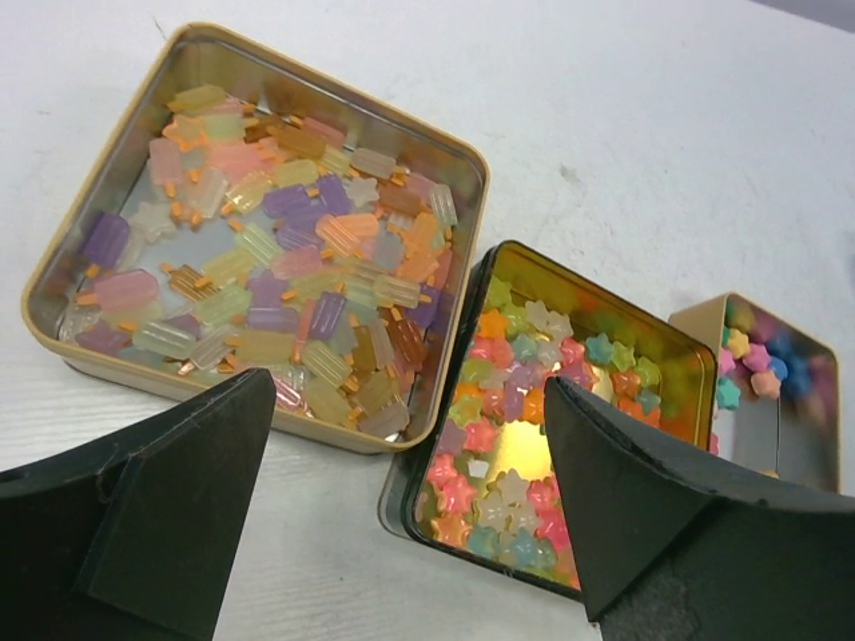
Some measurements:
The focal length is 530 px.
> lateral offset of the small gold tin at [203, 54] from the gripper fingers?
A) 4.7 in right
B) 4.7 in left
B)
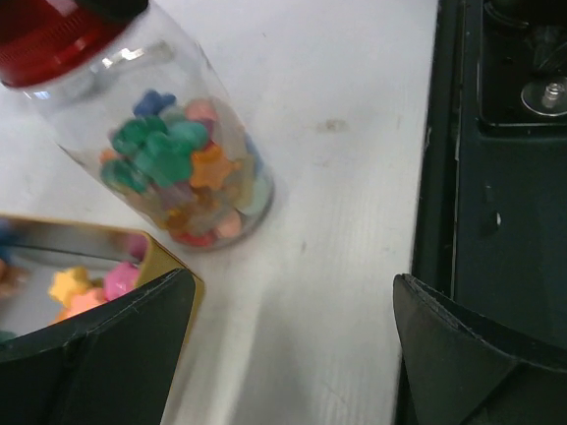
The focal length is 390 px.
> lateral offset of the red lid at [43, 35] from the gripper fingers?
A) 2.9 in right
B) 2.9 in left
B)
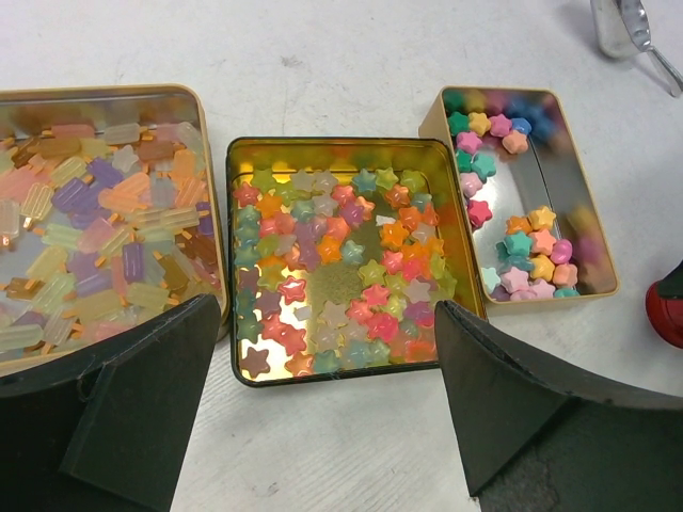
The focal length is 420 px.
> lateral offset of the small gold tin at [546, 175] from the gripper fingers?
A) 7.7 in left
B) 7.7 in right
B)
